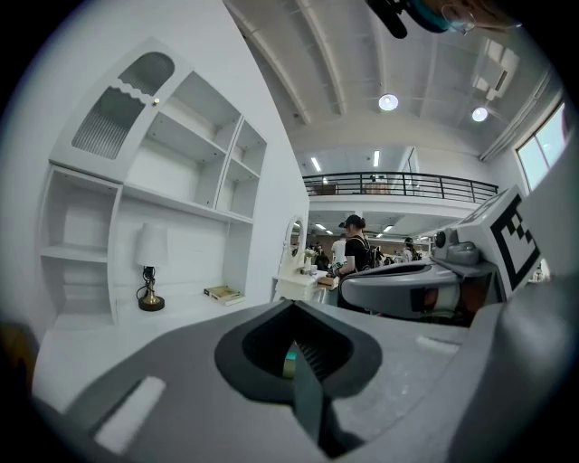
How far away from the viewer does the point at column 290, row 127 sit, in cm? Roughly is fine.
approx. 442 cm
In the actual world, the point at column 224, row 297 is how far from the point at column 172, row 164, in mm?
approx. 824 mm
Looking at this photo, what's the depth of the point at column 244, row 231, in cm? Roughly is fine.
approx. 89 cm
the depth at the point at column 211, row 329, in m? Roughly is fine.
approx. 0.05 m
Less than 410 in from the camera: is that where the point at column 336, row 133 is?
yes
